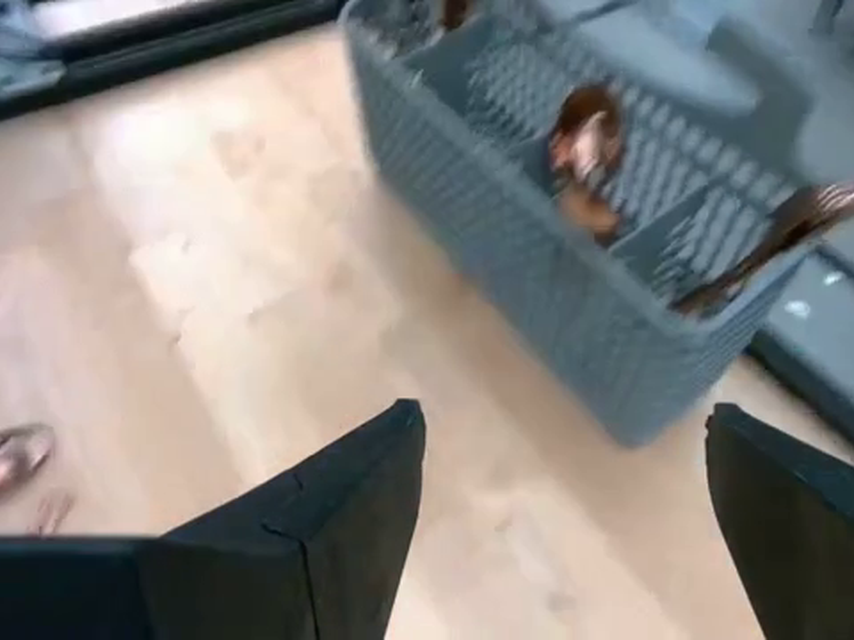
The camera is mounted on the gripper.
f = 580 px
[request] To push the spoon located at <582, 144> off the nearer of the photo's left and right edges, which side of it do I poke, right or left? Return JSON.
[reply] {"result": "left"}
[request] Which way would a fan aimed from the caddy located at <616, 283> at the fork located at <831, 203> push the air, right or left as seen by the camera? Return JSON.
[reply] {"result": "right"}
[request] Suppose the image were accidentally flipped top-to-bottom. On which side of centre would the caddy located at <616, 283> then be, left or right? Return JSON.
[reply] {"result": "right"}
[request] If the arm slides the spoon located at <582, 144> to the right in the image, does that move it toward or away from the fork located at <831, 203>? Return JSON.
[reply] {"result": "toward"}
